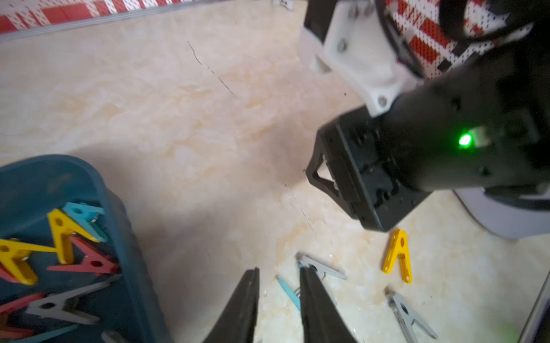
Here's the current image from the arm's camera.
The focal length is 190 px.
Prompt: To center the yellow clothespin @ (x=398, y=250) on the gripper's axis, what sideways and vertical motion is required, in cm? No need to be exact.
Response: 15 centimetres to the right / 10 centimetres down

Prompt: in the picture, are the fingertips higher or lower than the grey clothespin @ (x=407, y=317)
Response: Higher

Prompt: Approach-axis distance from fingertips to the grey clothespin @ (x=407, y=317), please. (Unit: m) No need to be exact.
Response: 0.06 metres

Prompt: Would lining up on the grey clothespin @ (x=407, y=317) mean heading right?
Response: Yes

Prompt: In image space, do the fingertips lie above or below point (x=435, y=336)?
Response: Above

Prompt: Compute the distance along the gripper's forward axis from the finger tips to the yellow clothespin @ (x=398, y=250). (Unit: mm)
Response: 107 millimetres

